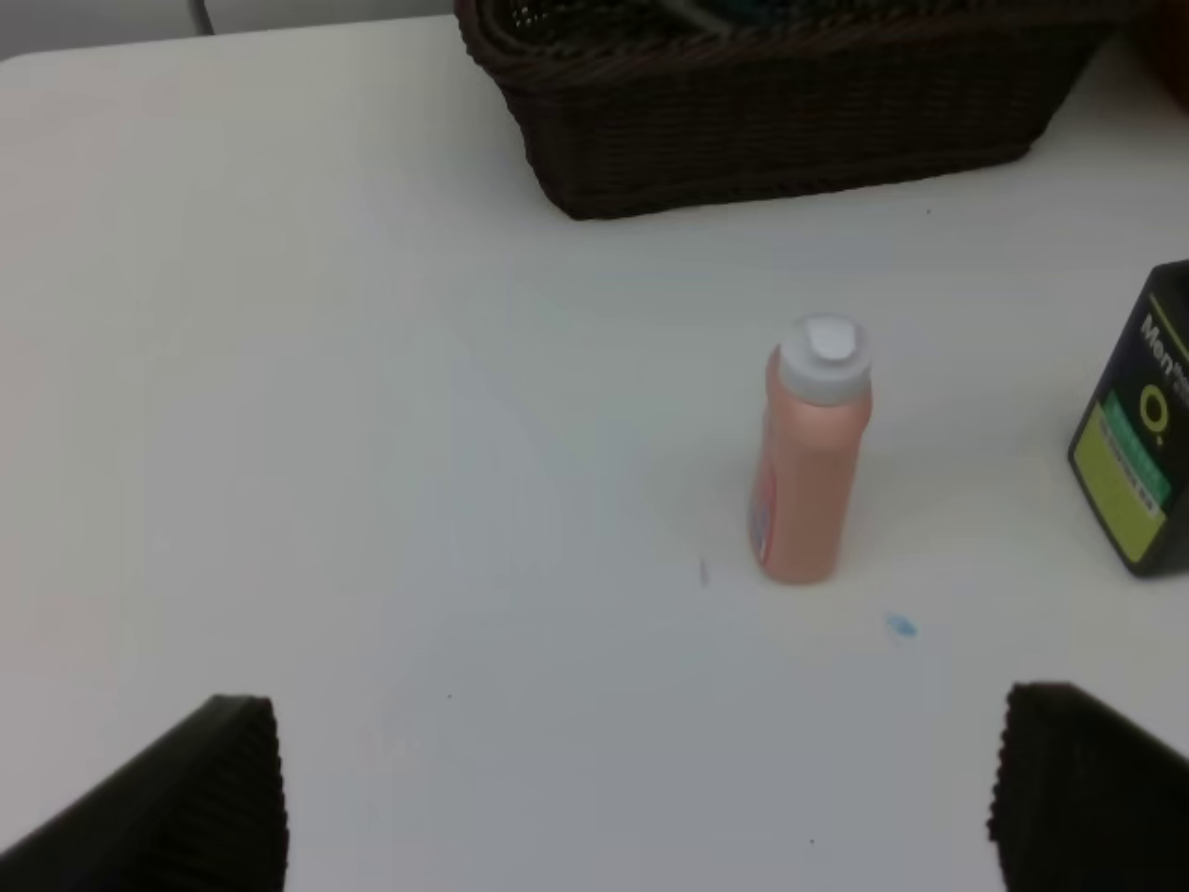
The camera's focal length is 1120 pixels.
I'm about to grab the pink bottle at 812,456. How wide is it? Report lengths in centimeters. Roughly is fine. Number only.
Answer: 3
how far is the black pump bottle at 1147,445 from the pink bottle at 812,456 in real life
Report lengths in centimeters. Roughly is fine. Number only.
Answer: 12
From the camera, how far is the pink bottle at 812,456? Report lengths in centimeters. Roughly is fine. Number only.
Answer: 36
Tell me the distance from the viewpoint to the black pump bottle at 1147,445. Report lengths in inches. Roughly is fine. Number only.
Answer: 15
